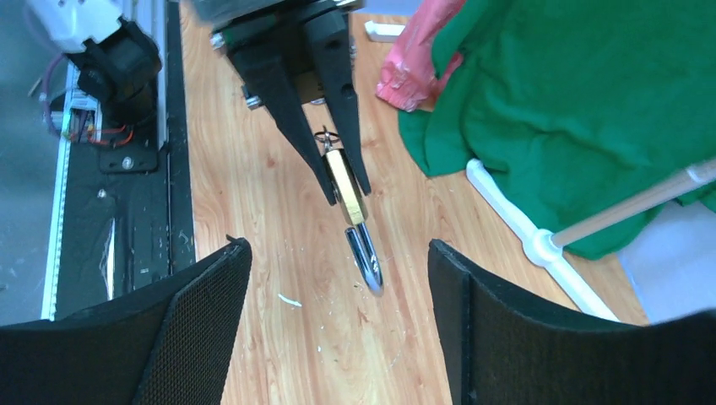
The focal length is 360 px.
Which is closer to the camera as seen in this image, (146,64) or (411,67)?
(146,64)

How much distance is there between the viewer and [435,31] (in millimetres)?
527

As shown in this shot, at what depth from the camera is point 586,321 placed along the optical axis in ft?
0.221

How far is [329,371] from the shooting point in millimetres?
451

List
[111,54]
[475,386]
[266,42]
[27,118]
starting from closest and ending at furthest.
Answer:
[475,386]
[266,42]
[111,54]
[27,118]

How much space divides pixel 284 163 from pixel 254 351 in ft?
0.882

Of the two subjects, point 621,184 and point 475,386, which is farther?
point 621,184

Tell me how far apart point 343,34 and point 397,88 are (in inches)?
18.56

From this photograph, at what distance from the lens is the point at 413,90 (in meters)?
0.620

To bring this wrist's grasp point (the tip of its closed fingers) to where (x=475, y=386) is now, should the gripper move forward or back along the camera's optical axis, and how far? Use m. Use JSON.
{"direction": "back", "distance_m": 0.058}

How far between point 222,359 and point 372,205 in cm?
46.0

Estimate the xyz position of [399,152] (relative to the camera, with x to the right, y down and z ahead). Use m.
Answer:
(0.077, -0.082, 0.626)

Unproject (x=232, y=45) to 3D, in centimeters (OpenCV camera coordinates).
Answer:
(-5.9, -7.5, 17.5)

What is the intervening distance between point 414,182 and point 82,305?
0.480 metres

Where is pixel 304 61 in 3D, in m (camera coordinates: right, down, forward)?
(-0.027, -0.075, 0.196)

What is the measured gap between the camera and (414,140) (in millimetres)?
632

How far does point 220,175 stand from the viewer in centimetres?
52.4

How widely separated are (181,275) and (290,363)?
0.388m

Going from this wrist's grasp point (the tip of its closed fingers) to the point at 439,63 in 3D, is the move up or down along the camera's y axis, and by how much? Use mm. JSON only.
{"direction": "up", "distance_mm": 204}

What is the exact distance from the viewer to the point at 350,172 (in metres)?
0.234

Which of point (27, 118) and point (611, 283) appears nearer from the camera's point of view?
point (27, 118)

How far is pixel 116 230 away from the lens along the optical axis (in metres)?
0.452

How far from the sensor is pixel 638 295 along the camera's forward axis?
2.062 feet

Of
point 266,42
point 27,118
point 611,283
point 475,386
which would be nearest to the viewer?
point 475,386

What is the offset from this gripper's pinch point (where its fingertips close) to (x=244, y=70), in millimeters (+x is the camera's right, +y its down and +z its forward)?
(-49, -84, 30)

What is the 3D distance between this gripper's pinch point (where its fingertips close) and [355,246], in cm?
9.2

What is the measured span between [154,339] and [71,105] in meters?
0.583
